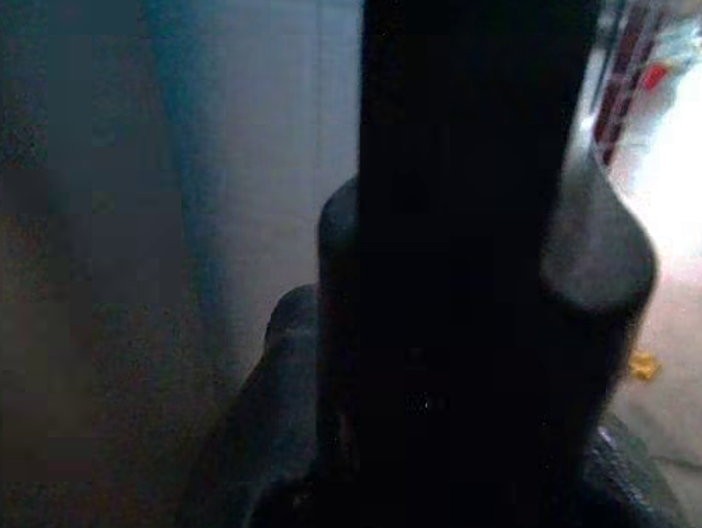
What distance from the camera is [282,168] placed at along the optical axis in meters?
0.547

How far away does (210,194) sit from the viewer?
607mm

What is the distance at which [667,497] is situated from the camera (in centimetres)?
6.0

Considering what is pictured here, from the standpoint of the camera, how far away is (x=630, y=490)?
0.193 ft

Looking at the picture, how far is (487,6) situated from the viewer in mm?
50

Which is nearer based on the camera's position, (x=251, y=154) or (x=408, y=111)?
(x=408, y=111)

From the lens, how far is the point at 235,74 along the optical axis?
20.05 inches

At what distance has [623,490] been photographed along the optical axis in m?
0.059

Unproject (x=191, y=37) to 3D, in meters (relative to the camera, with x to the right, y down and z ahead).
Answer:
(-0.138, -0.196, 0.504)

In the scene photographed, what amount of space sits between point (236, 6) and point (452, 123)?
0.474 metres

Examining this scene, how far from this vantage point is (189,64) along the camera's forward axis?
1.712 ft

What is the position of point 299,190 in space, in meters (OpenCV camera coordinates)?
(-0.050, -0.070, 0.555)

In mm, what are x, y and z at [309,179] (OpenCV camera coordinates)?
(-40, -79, 542)

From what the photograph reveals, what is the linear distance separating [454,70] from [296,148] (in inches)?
19.20

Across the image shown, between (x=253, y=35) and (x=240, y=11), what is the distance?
0.065 ft

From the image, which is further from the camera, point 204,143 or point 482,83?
point 204,143

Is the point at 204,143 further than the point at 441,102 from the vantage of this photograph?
Yes

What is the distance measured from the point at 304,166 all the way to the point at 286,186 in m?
0.033

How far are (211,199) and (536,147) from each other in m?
0.583

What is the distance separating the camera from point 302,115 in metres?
0.505

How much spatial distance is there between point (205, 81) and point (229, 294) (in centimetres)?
25.7
